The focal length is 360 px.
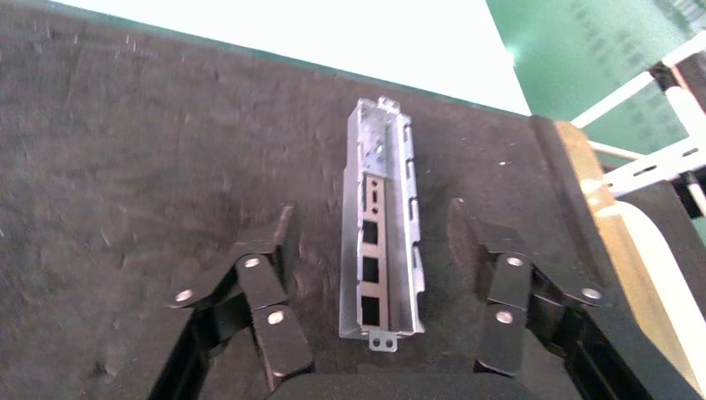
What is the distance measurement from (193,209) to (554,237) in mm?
246

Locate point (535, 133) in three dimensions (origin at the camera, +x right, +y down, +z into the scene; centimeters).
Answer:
(15.4, -6.0, 30.5)

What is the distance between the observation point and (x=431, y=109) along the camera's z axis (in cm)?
26.8

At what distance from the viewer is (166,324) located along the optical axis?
3.58 inches

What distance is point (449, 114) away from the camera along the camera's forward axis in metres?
0.273

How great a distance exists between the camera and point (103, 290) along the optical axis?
141 millimetres

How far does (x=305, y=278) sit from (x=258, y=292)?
8.2 cm

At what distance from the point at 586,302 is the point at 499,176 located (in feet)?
0.606

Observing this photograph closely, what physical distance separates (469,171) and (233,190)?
163 mm

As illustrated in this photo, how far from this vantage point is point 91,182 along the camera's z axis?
15.8 centimetres

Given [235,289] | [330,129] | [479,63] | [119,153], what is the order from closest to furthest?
[235,289] → [119,153] → [330,129] → [479,63]

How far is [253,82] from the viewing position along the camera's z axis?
21.5 cm

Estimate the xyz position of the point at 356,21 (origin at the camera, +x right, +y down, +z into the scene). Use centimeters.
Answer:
(0.2, -14.9, 29.3)

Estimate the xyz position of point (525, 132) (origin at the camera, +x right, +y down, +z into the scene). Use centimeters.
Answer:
(14.4, -6.0, 30.1)

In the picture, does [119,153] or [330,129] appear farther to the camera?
[330,129]

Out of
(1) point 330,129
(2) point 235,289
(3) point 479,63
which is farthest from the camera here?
(3) point 479,63

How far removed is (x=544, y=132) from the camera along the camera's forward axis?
0.305 meters

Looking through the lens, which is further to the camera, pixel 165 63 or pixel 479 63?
pixel 479 63

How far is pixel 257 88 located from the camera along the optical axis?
21.5 cm

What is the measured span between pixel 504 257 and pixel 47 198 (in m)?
0.179

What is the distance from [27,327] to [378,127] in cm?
18.2

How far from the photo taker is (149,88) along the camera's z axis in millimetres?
187

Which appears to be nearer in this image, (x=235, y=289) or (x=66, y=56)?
(x=235, y=289)
